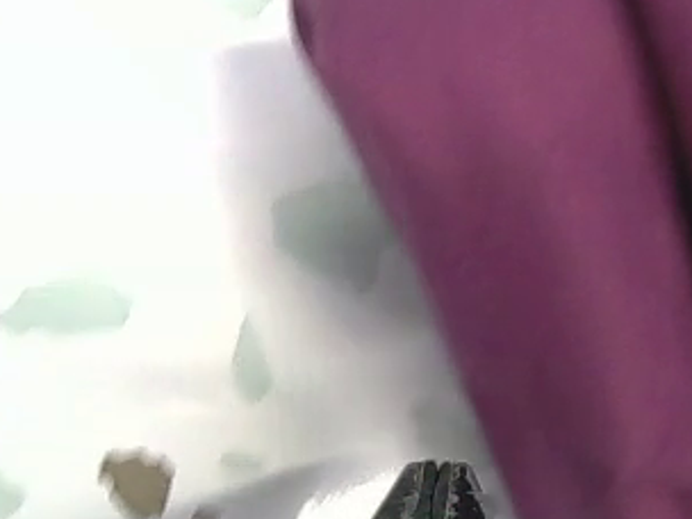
The distance from the camera to point (440, 294) comes out to 13.1 centimeters.
Looking through the camera, point (397, 130) is about 12.1 centimeters away.
Of point (44, 485) and point (508, 342), the one sitting further away is point (44, 485).
The camera depth at point (545, 326) is 12.6 centimeters.
Along the camera's viewing axis, point (558, 485) is 14.5 centimeters out.
